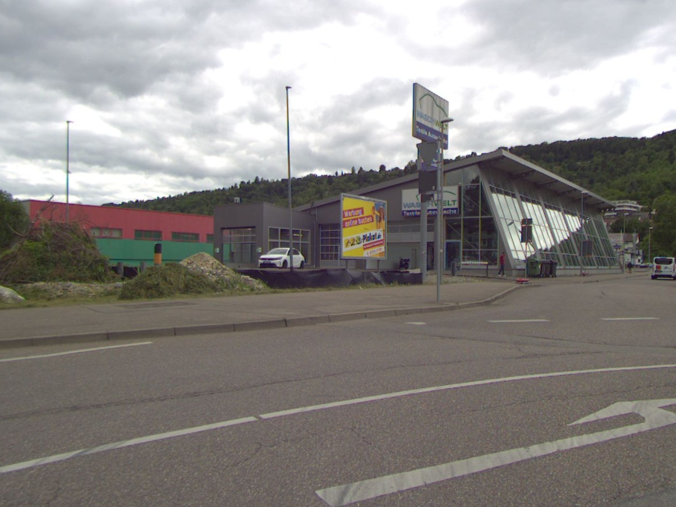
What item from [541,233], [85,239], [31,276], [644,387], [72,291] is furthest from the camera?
[541,233]

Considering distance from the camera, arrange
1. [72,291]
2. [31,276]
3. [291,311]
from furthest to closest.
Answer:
[31,276] > [72,291] > [291,311]

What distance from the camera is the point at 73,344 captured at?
26.4ft

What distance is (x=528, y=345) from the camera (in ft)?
28.7

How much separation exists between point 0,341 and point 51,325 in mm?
1423

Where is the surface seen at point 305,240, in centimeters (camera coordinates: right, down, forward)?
(-314, -119, 5328)

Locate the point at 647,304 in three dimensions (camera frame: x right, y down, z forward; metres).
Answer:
(8.42, 1.34, 15.01)

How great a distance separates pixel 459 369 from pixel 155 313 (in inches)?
248

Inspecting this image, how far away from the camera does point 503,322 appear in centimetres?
1113

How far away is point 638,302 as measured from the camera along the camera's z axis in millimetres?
15678

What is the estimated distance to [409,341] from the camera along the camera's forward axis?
881 cm

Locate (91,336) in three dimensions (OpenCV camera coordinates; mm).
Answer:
(-3688, 1196, 8240)

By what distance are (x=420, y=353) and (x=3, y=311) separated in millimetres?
8286

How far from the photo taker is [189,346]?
26.4ft

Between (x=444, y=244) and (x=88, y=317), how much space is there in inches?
1500

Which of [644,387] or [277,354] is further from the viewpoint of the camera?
[277,354]

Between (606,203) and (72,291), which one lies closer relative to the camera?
(72,291)

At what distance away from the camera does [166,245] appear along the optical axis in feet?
203

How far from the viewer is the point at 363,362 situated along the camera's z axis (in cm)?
721

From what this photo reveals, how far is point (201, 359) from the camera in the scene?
23.5 ft

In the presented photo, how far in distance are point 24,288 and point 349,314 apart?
535 inches

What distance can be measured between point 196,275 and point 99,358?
341 inches

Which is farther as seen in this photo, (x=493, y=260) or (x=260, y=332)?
(x=493, y=260)
